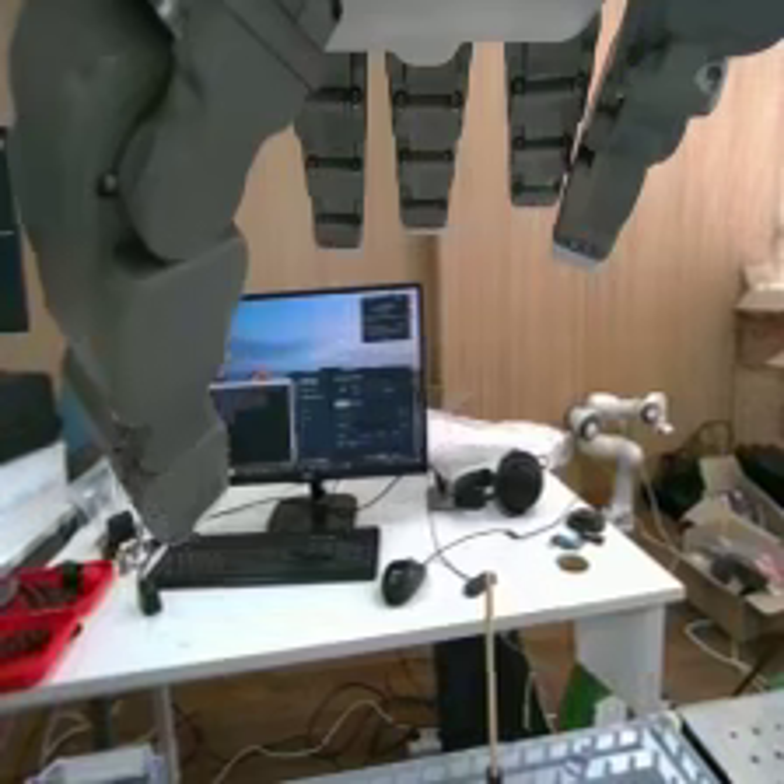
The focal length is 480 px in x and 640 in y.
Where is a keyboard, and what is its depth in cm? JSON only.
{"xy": [348, 558], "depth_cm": 93.5}
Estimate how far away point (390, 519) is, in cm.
111.1
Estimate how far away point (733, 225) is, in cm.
291.6
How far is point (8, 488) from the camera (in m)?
1.076
